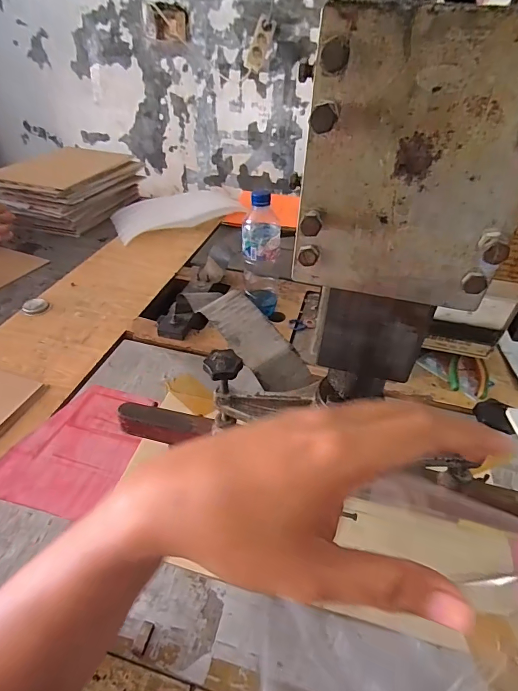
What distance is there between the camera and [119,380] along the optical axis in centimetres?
60.7

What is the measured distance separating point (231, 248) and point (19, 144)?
70.31 inches

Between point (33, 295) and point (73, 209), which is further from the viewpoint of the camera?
point (73, 209)

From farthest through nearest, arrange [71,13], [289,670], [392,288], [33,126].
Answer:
[33,126] > [71,13] > [289,670] > [392,288]

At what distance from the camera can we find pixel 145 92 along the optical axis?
161.7 centimetres

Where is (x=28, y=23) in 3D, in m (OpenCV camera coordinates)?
(-0.950, -1.324, 1.611)

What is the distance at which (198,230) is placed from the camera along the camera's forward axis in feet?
3.414

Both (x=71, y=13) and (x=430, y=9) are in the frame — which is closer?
(x=430, y=9)

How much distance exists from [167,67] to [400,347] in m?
1.736

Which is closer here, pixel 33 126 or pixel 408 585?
pixel 408 585

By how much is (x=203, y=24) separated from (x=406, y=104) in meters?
1.632

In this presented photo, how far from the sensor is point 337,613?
1.215 feet

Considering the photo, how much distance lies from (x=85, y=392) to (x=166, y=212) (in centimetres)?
74.4

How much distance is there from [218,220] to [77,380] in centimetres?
63.1

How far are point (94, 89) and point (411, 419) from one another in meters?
2.030

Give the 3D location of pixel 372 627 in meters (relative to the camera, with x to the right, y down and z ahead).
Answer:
(0.104, 0.258, 0.358)

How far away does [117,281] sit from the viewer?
84.8cm

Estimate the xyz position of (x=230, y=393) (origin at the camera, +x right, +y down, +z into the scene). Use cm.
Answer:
(-2.8, 4.8, 38.6)

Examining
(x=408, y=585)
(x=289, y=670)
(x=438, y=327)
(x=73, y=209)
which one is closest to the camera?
(x=408, y=585)

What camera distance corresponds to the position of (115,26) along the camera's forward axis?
1526mm

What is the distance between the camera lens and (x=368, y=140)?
0.196 m

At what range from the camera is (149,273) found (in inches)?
34.58

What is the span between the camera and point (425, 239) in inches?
8.63
